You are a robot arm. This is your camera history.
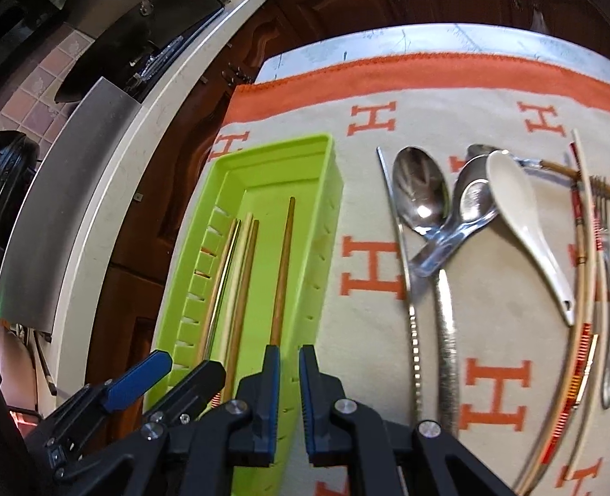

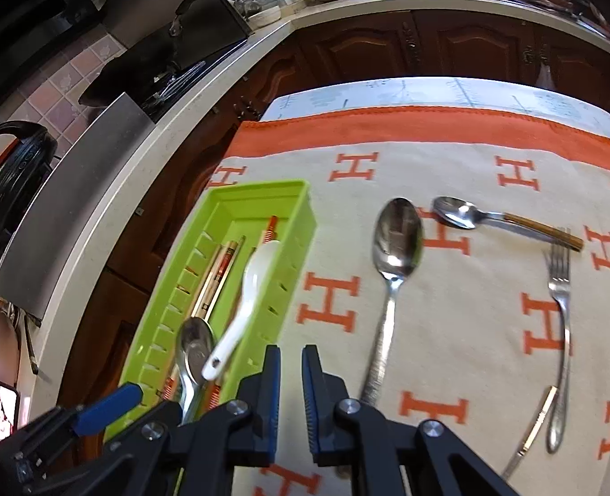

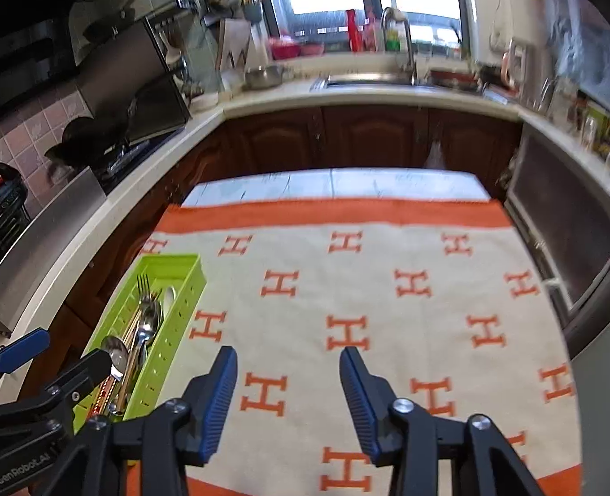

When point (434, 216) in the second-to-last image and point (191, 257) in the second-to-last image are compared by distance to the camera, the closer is point (434, 216) in the second-to-last image.
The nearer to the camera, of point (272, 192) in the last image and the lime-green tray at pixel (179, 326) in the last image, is the lime-green tray at pixel (179, 326) in the last image.
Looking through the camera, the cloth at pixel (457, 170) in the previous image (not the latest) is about 9.0 inches away.
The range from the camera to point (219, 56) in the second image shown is 22.1 inches.
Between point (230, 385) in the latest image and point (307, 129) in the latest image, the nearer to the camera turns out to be point (230, 385) in the latest image.
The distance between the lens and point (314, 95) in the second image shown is 16.9 inches.
